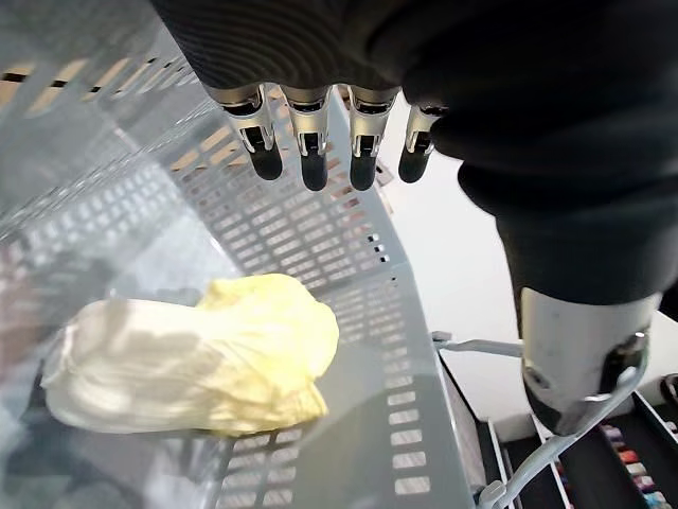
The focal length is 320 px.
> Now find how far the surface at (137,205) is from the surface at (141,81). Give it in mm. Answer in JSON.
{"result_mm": 159}
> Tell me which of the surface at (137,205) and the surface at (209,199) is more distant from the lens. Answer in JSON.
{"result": "surface at (209,199)"}
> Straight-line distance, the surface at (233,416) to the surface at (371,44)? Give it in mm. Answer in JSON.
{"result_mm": 226}
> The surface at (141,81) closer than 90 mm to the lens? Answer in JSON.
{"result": false}
